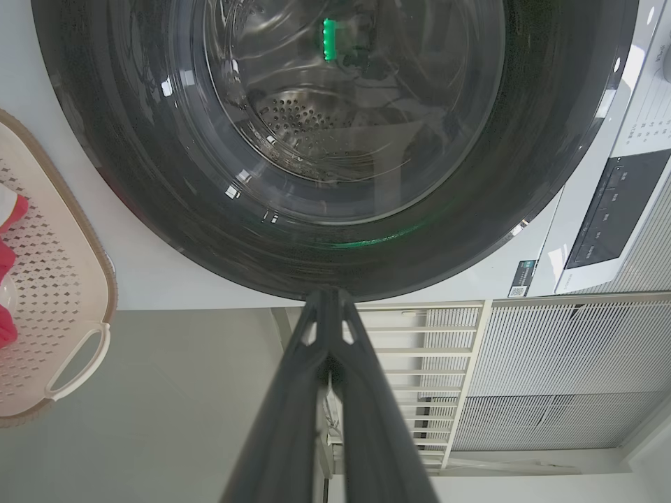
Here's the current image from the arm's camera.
Is the surface at (139,271) more in the foreground than the surface at (230,41)? (Y/N)
Answer: N
What's the distance to the surface at (118,474) from the camera position? Answer in centimetres. Round it. Number only.
Answer: 65
The surface at (420,149) vs the surface at (100,478): is the first one farther from the camera? (Y/N)
Answer: N
Find the distance between the surface at (70,427) and the camera. Answer in centimetres. Round it. Number only.
Answer: 54
At what distance from the camera does the surface at (87,178) appear? Answer in centimetres. Round it. Number only.
Answer: 40
